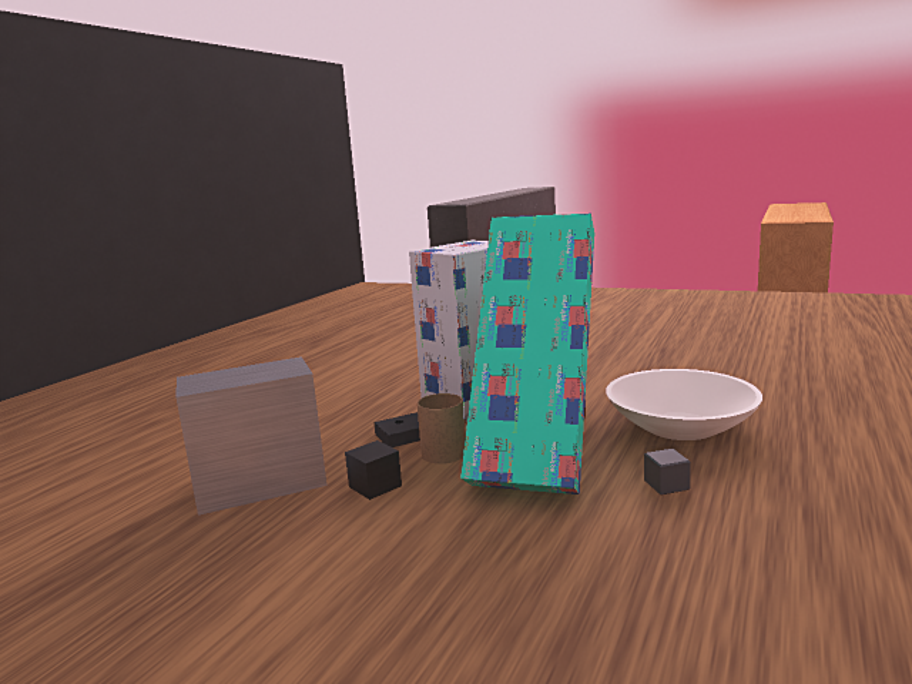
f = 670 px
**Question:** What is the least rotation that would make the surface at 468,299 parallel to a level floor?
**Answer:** approx. 90°

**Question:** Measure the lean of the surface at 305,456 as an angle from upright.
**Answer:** approx. 0°

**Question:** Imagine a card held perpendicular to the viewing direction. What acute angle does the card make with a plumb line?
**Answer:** approx. 15°

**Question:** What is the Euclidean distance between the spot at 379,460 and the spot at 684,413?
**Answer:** approx. 29.7 cm

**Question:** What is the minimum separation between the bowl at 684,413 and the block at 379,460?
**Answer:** approx. 19.4 cm

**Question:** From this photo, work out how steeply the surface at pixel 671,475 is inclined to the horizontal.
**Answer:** approx. 90°

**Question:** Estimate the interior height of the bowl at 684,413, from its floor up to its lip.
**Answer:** approx. 3.1 cm

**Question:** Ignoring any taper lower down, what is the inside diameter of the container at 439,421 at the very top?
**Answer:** approx. 3.7 cm

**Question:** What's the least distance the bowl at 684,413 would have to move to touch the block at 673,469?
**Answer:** approx. 3.7 cm

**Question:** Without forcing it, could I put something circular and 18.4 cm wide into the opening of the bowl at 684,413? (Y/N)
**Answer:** N

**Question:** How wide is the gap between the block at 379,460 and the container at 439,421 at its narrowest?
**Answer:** approx. 4.1 cm

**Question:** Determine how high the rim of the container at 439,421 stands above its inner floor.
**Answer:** approx. 4.1 cm

